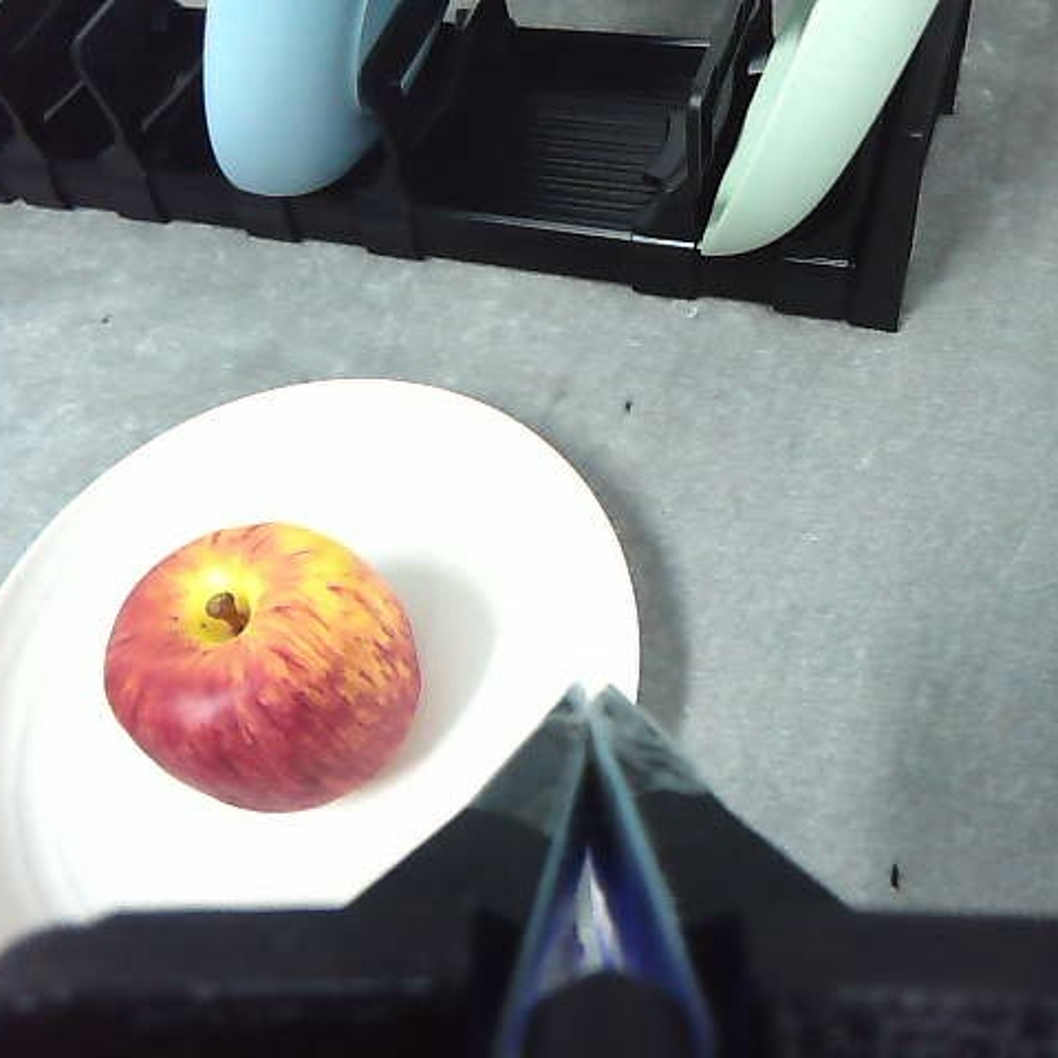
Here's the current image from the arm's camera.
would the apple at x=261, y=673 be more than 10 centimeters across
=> no
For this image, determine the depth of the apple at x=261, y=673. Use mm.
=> approximately 231 millimeters
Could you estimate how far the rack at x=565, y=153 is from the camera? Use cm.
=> approximately 39.2 centimeters
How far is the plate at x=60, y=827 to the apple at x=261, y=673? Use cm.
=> approximately 10.3 centimeters
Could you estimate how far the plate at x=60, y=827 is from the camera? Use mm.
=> approximately 282 millimeters
